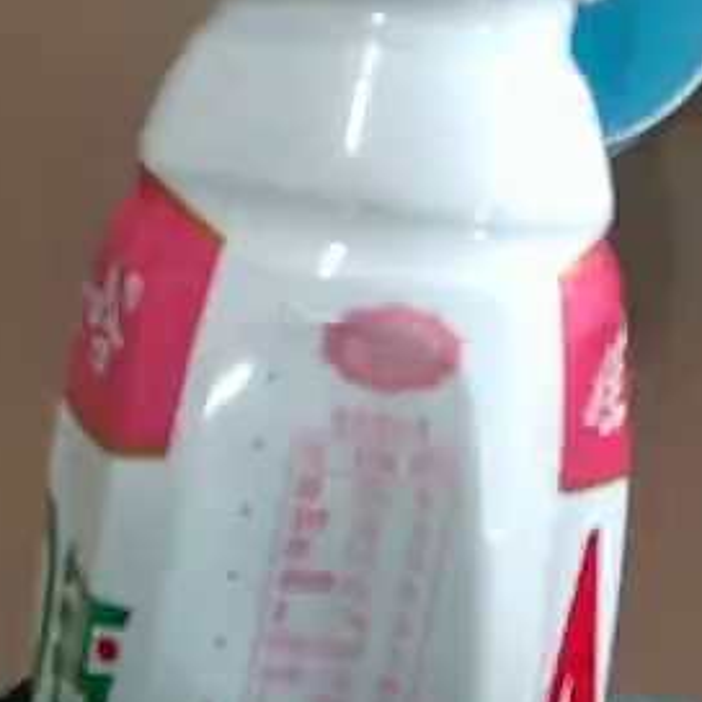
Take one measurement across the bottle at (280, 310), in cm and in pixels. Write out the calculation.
Real size ≈ 5.1 cm
Opposite edges: (87, 294), (625, 339)
Size in pixels = √((625 − 87)² + (339 − 294)²) = 540 px
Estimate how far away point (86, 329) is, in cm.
9.1
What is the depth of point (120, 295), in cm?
8.8
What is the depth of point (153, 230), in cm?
8.9
